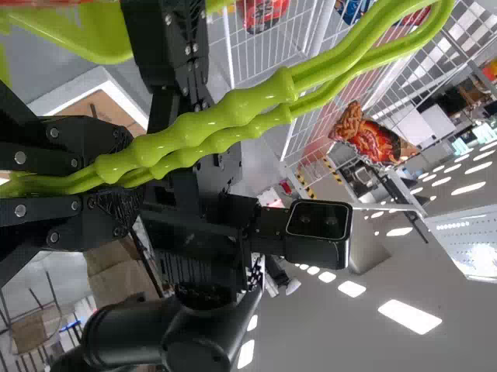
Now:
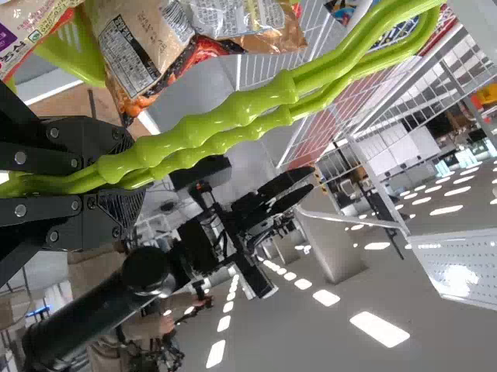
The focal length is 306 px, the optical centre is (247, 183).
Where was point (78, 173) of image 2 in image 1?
on the gripper
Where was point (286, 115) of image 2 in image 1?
moved
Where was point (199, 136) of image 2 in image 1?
moved
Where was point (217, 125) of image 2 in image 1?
moved
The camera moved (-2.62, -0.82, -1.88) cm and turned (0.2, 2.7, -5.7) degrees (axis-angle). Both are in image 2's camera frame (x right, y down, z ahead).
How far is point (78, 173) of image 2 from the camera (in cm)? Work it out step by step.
Same point in image 1: it moves with the camera, so can't triangulate
Depth by eye: about 14.0 cm
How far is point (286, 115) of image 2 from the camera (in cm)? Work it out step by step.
Same point in image 1: it moved, so can't triangulate
Depth by eye: about 14.5 cm
